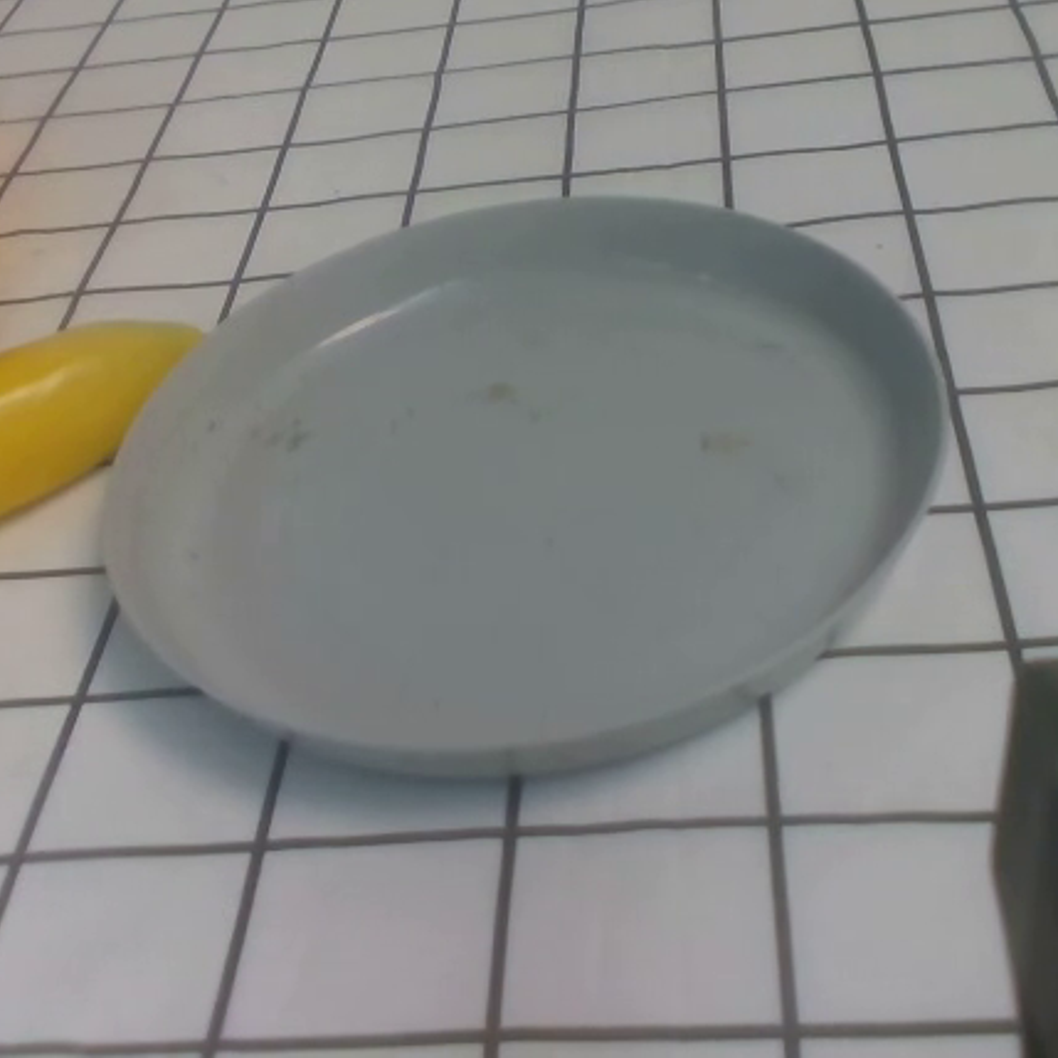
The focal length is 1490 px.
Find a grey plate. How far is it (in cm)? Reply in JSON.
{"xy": [511, 494], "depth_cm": 35.4}
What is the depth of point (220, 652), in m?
0.326
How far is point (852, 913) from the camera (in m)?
0.259
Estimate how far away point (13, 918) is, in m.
0.287
